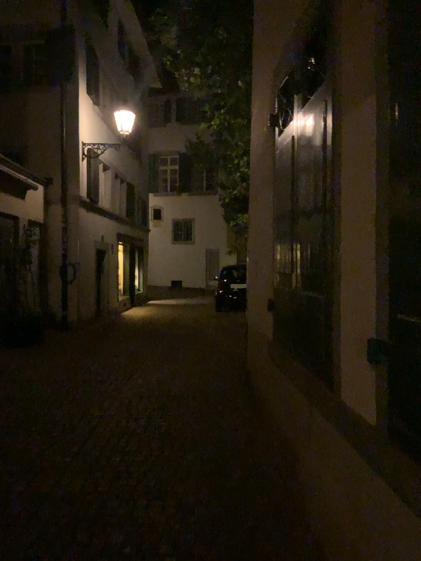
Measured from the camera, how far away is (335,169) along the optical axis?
2307 mm

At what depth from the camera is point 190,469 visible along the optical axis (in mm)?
3490

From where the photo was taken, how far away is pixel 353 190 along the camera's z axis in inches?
82.8

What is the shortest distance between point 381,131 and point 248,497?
2400 mm

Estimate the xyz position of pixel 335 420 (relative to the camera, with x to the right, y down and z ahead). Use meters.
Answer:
(0.61, 0.71, 2.28)

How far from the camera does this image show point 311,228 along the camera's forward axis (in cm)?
272

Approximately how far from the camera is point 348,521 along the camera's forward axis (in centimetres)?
208

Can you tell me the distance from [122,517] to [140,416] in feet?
6.09

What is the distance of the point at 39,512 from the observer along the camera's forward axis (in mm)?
2902

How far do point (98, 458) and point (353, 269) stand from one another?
265cm

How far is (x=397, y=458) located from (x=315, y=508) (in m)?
1.14

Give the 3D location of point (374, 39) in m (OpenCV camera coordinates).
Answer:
(0.64, -0.91, 1.82)

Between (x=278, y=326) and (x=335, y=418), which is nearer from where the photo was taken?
(x=335, y=418)

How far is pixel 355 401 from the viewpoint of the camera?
2.09m

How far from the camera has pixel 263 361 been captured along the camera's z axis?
447cm

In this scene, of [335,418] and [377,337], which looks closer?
[377,337]

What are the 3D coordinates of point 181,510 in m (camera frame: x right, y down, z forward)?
(-0.17, 1.46, 2.91)

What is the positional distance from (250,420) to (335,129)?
3048 mm

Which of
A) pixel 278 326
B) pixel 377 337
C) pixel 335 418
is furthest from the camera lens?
pixel 278 326

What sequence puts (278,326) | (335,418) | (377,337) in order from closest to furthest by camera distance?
(377,337) → (335,418) → (278,326)

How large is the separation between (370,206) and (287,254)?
1382 millimetres

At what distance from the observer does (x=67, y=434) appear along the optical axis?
4.19 meters
